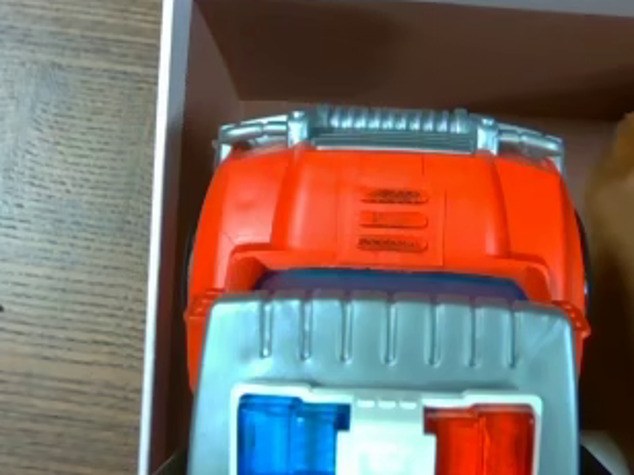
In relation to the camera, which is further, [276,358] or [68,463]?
[68,463]

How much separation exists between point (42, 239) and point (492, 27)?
146 millimetres

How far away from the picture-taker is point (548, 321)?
0.241 feet

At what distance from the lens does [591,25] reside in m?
0.13

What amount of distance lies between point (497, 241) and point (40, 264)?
0.537 ft

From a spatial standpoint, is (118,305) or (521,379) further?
(118,305)

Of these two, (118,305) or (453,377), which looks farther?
(118,305)

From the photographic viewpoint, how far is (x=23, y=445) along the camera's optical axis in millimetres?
204

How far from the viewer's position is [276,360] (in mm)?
75

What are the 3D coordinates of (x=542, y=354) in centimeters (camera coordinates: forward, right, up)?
(7.3, 2.5, -1.3)

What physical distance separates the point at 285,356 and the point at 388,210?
0.91 inches

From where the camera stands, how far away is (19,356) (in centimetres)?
20.6

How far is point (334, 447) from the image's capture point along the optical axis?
2.88 inches

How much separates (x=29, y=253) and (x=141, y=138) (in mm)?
47

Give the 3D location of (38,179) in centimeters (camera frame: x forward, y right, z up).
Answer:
(21.0, -8.3, 1.7)

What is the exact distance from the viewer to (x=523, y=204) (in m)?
0.08

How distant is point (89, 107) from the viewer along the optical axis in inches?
8.32

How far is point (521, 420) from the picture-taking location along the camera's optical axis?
0.238 feet

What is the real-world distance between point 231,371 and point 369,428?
1.6 centimetres

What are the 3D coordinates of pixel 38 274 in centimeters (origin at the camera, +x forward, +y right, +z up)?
(20.8, -8.2, -1.1)

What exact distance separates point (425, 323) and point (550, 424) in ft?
0.06
